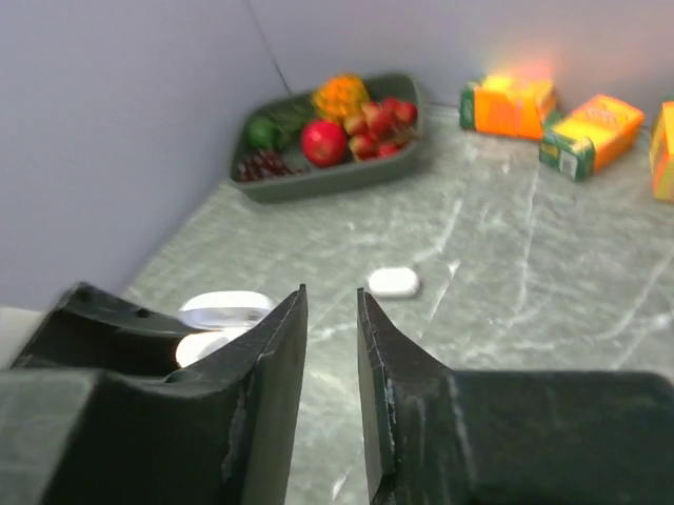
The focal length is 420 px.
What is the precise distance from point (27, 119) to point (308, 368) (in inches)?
20.53

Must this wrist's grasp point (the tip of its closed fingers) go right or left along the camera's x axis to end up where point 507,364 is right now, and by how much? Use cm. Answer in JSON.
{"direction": "right", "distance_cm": 18.7}

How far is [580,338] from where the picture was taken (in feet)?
1.497

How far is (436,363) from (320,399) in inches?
17.68

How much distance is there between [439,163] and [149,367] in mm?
555

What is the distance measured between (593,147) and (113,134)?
2.372ft

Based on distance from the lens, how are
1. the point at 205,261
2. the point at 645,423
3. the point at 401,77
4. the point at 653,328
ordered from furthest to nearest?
1. the point at 401,77
2. the point at 205,261
3. the point at 653,328
4. the point at 645,423

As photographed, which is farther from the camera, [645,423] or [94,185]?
[94,185]

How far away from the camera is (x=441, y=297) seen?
53.7 centimetres

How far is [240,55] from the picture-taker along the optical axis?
83.1 cm

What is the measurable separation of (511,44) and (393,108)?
0.668 ft

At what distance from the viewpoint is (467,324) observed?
0.505m

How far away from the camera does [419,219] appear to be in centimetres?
62.5

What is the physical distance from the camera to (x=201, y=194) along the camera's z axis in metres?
0.844

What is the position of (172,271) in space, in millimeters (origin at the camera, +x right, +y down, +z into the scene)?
(-298, 38, 714)

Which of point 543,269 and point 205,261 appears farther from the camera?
point 205,261

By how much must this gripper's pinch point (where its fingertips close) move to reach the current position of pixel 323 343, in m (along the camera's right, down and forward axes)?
(-0.022, 0.105, 0.396)

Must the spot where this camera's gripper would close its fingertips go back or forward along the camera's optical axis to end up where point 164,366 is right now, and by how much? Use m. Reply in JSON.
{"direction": "forward", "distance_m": 0.110}

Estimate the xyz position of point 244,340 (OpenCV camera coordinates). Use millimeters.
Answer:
(-24, 22, 99)

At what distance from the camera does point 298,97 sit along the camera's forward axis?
81.7 cm

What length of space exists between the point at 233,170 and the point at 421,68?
15.37 inches

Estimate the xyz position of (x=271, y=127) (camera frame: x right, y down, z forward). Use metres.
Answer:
(-0.141, -0.234, 0.791)

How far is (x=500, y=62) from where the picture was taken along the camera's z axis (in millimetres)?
668

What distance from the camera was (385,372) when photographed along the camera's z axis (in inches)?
3.06

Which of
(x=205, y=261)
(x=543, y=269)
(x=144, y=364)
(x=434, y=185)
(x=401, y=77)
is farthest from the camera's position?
(x=401, y=77)

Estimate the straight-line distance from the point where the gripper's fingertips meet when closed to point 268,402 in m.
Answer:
0.065

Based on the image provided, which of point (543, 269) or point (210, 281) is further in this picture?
point (210, 281)
